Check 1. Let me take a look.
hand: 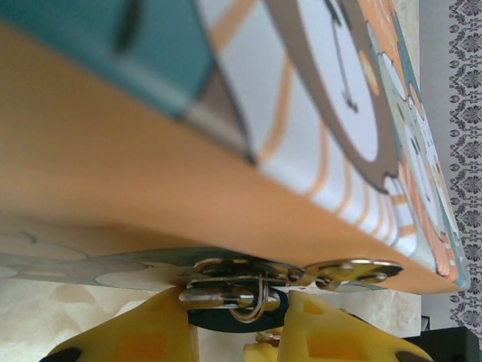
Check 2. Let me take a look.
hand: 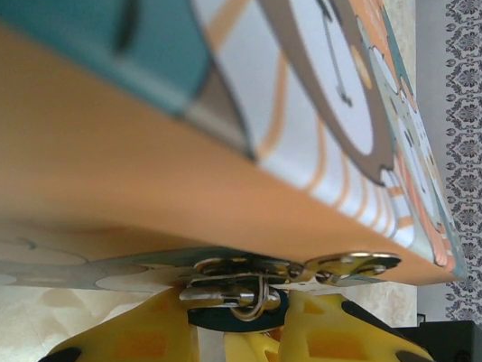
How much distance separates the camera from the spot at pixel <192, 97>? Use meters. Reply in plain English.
The depth at the spot at pixel <192, 97> is 0.031 m.

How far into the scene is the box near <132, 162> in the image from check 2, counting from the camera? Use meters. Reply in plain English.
From the look of it, the box near <132, 162> in the image from check 2 is 0.036 m from the camera.

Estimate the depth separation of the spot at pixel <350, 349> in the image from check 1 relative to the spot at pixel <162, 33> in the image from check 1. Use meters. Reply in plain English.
Subtracting the depth of the spot at pixel <162, 33> in the image from check 1 from that of the spot at pixel <350, 349> in the image from check 1 gives 0.038 m.

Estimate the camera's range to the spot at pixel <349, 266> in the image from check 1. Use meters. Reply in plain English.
The z-distance from the camera to the spot at pixel <349, 266> in the image from check 1 is 0.072 m.

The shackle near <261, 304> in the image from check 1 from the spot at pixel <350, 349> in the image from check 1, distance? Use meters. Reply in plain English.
The estimated distance from the spot at pixel <350, 349> in the image from check 1 to the shackle near <261, 304> in the image from check 1 is 0.020 m.

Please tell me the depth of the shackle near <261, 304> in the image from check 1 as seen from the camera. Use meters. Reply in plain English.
The distance from the camera to the shackle near <261, 304> in the image from check 1 is 0.077 m.

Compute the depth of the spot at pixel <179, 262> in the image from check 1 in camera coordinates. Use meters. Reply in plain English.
The spot at pixel <179, 262> in the image from check 1 has a depth from the camera of 0.074 m.

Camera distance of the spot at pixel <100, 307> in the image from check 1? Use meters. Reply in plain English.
From where the picture was taken, the spot at pixel <100, 307> in the image from check 1 is about 0.126 m away.

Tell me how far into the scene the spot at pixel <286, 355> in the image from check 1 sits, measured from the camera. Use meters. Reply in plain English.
The spot at pixel <286, 355> in the image from check 1 appears at a camera distance of 0.063 m.

